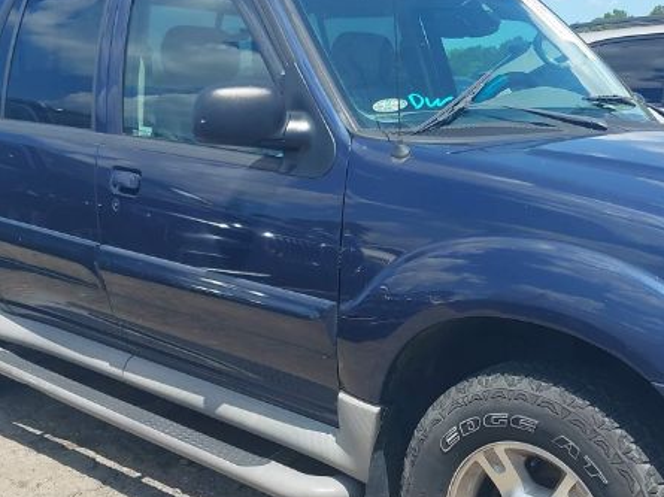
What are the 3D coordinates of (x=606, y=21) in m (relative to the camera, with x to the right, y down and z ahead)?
(2.08, -1.72, 7.68)

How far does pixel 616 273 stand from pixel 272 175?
1184 millimetres

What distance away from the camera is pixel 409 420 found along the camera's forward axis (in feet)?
9.70

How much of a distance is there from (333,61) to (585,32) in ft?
16.6

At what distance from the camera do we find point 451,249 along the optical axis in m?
2.60

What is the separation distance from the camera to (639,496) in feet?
7.43

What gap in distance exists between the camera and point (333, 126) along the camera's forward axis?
2.99m

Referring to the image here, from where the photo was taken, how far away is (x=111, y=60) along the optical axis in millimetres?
3821

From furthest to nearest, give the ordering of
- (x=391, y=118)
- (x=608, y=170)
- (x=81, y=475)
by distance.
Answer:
(x=81, y=475) > (x=391, y=118) > (x=608, y=170)

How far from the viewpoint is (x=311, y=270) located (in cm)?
296

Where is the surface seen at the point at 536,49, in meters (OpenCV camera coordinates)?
(0.74, -0.71, 3.66)

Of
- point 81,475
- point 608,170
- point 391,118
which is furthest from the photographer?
point 81,475

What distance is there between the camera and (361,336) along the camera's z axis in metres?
2.83

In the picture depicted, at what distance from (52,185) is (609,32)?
4881mm

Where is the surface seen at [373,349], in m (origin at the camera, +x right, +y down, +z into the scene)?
(0.12, 0.28, 2.81)

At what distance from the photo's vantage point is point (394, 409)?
2.89m

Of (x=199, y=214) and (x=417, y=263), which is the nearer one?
(x=417, y=263)

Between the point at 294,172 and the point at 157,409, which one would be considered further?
the point at 157,409

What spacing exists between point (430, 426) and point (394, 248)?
0.49 meters

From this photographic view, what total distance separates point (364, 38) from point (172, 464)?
6.57 ft

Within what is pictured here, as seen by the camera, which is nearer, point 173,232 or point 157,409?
point 173,232

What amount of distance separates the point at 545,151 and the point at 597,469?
0.92 meters

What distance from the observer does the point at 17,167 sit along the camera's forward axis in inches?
163
